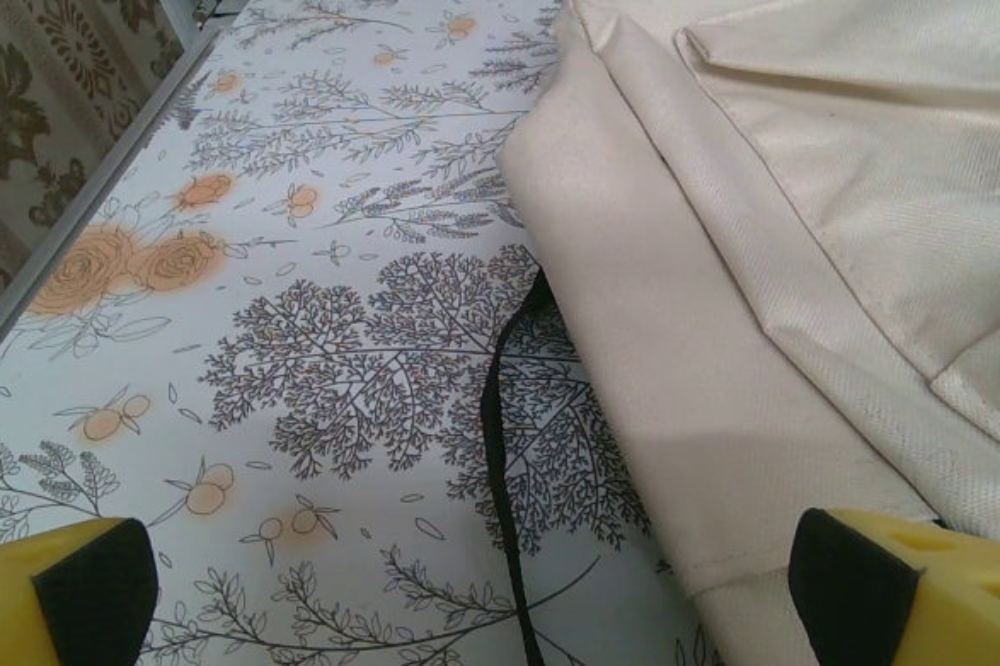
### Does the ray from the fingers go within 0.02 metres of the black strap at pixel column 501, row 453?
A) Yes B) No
B

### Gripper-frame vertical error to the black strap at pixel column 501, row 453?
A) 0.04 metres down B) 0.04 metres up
A

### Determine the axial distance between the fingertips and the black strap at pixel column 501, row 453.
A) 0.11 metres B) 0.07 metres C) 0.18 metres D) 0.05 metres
B

